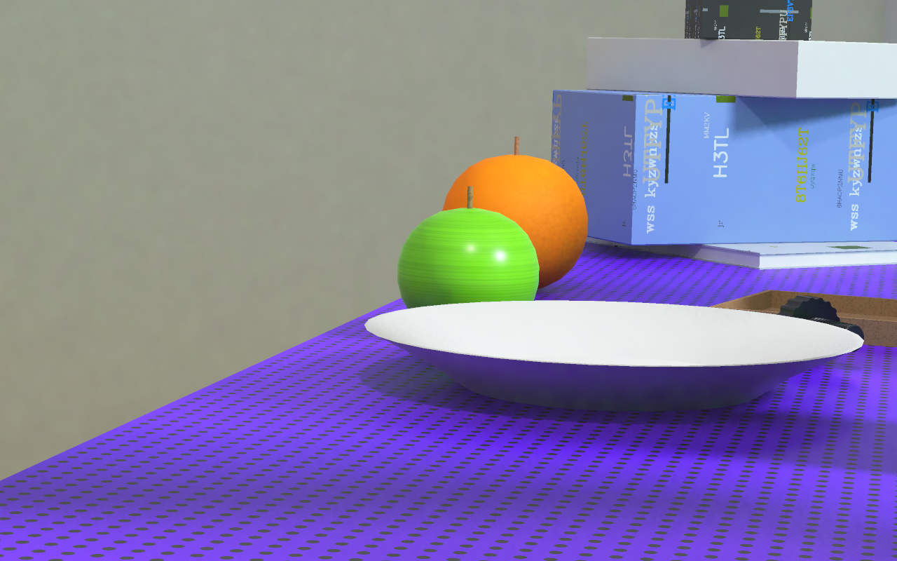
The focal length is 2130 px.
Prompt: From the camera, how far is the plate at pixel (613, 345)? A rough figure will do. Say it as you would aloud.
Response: Ninety-one centimetres

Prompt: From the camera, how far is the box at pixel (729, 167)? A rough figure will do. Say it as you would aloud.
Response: One hundred thirty-seven centimetres

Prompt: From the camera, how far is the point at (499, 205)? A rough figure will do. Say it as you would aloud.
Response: One hundred thirteen centimetres

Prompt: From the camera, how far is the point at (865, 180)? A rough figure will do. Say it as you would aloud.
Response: One hundred forty-two centimetres

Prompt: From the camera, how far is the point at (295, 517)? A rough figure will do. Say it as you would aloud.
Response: Fifty-nine centimetres

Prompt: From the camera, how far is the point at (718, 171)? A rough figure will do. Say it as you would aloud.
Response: One hundred thirty-seven centimetres

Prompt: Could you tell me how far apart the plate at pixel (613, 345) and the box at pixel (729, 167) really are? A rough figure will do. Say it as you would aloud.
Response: Forty-nine centimetres

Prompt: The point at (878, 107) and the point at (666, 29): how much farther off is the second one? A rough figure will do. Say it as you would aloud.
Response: Three hundred fifty centimetres

